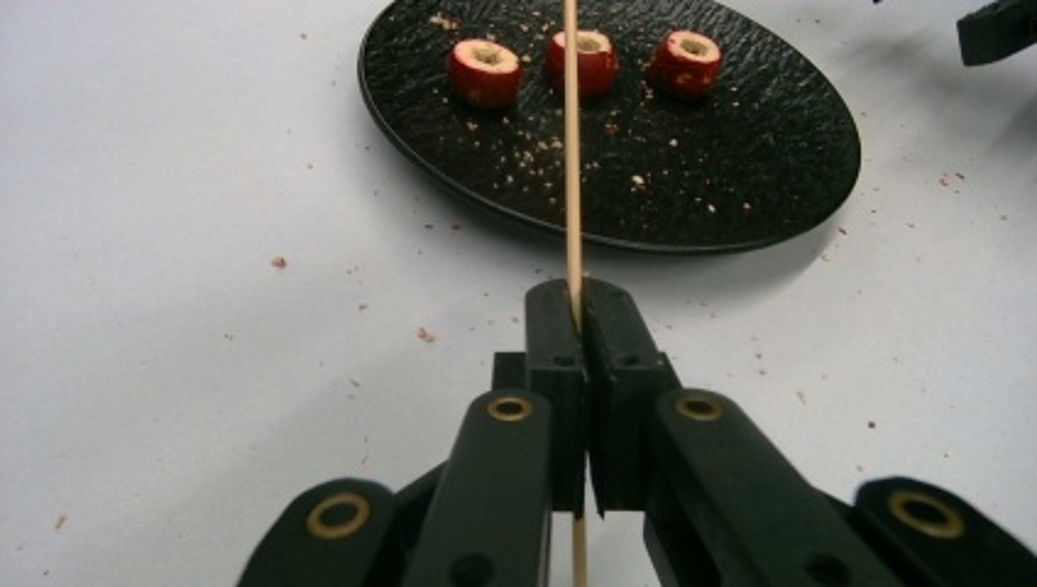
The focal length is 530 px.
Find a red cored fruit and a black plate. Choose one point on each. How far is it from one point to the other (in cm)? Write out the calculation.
Red cored fruit: at (485, 72), depth ≈ 20.0 cm
Black plate: at (722, 174), depth ≈ 21.0 cm
Difference across the image ≈ 10.0 cm
Depth difference = 21.0 − 20.0 = 1.0 cm
Straight-line distance = √(difference across the image² + depth difference²) = √(10.0² + 1.0²) = 10.0 cm
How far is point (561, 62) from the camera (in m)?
0.22
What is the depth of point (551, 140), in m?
0.21
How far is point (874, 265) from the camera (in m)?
0.20
